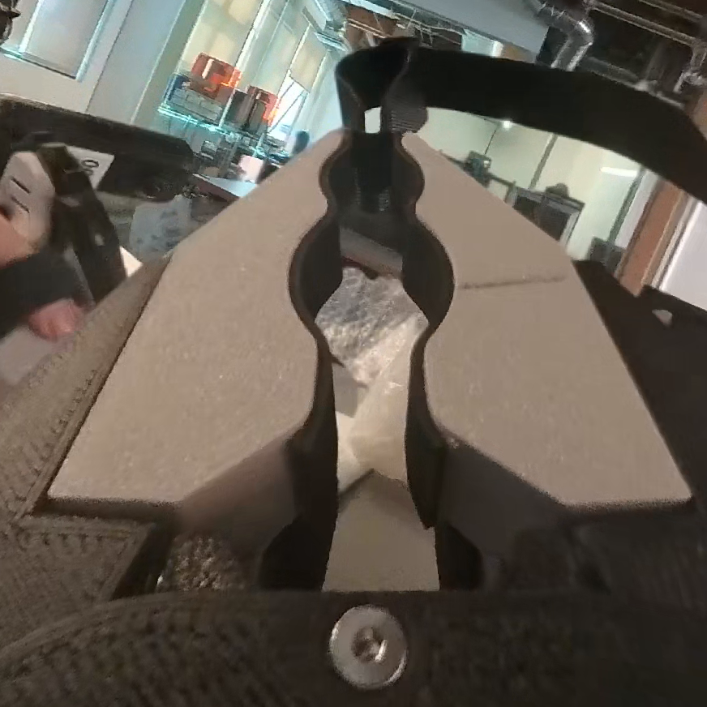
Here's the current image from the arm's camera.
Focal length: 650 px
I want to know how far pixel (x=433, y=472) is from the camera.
0.078 m

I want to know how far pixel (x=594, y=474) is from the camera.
0.071 m

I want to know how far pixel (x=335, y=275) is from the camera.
0.111 m

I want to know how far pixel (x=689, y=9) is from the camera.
4.400 m

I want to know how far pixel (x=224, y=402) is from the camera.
0.078 m

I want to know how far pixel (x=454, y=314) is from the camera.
0.087 m

